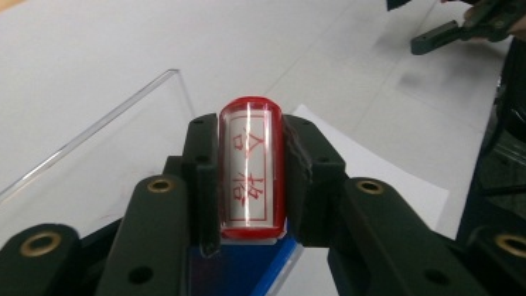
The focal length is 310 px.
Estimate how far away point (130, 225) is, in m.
0.07
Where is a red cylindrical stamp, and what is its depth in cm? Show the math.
Pixel: (250, 145)
Edge pixels: (252, 97), (252, 238)
Apparent size = 238 − 97 = 141 px
True size ≈ 4.8 cm
Distance from the camera = focal length × true size / apparent size = 310 × 4.8 / 141 = 10.6 cm
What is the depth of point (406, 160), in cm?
27.8
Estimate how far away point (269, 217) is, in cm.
9.9
